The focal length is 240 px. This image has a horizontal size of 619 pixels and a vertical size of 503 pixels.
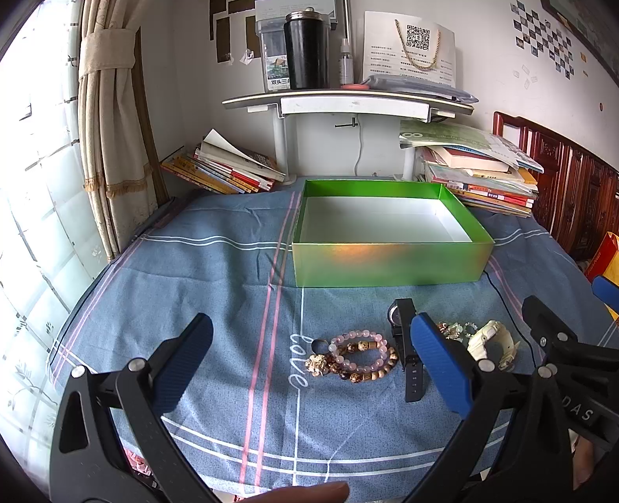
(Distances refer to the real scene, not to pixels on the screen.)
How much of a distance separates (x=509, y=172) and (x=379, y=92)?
36.6 centimetres

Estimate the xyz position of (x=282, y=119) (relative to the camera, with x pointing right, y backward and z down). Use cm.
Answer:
(-6.6, -53.6, -32.7)

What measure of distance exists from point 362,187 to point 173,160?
485 millimetres

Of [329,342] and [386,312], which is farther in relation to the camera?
[386,312]

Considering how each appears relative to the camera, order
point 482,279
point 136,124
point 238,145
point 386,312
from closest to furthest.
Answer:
point 386,312 < point 482,279 < point 136,124 < point 238,145

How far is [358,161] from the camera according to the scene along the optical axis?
0.659m

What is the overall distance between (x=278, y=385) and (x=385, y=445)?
11.9cm

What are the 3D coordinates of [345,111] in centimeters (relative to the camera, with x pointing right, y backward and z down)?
(5.7, -33.1, -21.9)

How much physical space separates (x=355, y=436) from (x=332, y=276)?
0.192 m

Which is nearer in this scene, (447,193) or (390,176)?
(447,193)

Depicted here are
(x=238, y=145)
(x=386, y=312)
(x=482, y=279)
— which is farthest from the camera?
(x=238, y=145)

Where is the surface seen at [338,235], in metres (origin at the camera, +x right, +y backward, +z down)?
(0.050, -0.411, -0.027)

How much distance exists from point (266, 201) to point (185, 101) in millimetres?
428

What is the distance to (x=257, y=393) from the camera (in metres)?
0.203

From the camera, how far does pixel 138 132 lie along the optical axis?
0.381 m

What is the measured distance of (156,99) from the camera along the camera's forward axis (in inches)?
17.06

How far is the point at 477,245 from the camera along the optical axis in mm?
258

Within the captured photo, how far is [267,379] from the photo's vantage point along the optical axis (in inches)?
8.49

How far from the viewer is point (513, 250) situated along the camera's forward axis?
335mm

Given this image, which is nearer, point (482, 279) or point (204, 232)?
point (482, 279)

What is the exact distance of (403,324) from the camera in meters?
0.223

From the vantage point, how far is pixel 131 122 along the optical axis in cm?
35.5

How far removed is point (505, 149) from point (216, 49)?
76.7cm
